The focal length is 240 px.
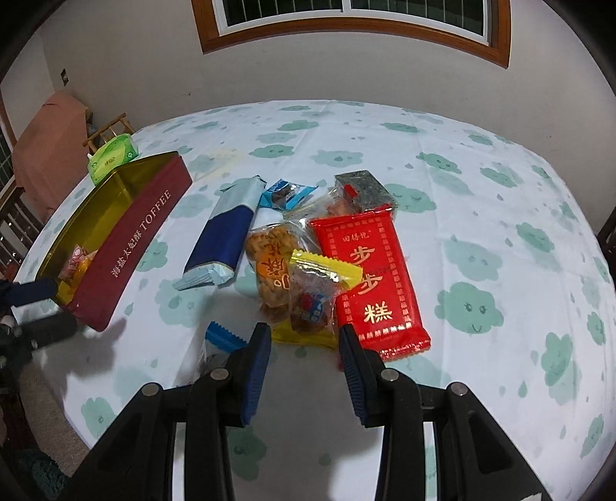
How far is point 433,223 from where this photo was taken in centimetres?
20.0

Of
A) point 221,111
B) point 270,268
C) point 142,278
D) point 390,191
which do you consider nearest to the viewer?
point 270,268

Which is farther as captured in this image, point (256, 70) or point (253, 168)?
point (256, 70)

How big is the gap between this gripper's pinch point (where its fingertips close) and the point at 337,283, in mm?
32

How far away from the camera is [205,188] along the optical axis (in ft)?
0.884

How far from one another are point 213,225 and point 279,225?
0.193 ft

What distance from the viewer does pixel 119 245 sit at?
0.181 metres

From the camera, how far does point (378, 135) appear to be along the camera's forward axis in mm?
314

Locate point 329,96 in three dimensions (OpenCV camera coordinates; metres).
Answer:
(0.127, -0.825, 0.926)

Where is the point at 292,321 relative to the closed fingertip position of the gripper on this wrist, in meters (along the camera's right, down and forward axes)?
(-0.007, -0.005, 0.003)

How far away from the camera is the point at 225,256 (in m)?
0.164

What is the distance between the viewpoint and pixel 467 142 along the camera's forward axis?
1.003 ft

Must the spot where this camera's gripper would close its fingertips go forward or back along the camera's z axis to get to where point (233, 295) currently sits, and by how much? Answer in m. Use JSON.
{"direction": "forward", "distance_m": 0.048}

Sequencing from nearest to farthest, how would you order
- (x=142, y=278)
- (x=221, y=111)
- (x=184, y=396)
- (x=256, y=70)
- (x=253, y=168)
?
1. (x=184, y=396)
2. (x=142, y=278)
3. (x=253, y=168)
4. (x=221, y=111)
5. (x=256, y=70)

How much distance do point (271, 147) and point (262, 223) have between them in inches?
6.49

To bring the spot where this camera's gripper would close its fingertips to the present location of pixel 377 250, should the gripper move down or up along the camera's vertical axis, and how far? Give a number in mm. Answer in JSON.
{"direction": "up", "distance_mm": 47}

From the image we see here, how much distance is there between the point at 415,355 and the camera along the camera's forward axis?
136mm

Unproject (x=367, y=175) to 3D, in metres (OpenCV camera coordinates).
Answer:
(0.061, -0.087, 0.208)

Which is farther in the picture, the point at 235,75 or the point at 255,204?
the point at 235,75

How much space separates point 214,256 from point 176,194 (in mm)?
156

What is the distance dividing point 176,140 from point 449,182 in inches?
20.41

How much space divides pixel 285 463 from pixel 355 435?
4.5cm

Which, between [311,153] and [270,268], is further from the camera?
[311,153]

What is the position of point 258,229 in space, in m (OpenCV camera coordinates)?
(-0.039, -0.032, 0.201)

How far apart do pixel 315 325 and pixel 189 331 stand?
3.98 inches

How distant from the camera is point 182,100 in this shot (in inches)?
41.83

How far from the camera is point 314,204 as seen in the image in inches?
8.05
